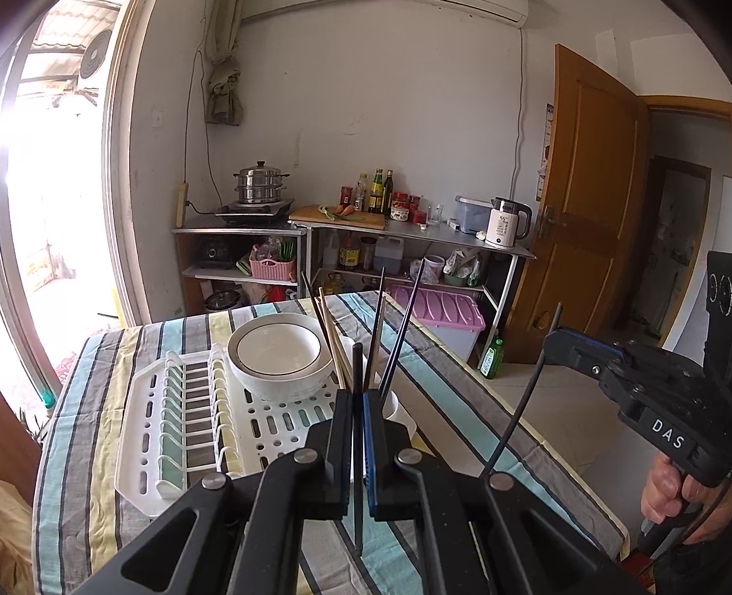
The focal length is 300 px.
Q: What's the camera-distance offset of the pink-lidded bin near x=440, y=313 beyond the white bowl near x=279, y=356?
A: 1.09 meters.
Q: Of pixel x=499, y=254 and the kettle near x=508, y=224, which is a longer way from the camera?
A: Pixel x=499, y=254 is deeper.
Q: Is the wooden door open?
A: Yes, the wooden door is open.
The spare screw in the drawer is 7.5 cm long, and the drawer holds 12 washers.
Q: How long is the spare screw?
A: The spare screw is 7.5 cm long.
Q: depth of the steamer pot near x=260, y=188
A: I'd estimate 1.37 meters.
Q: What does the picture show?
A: A black gripper reaches over a table with a white dish rack, bowls and chopsticks, with kitchen shelves and an open wooden door behind.
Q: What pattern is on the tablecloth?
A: Multicoloured stripes
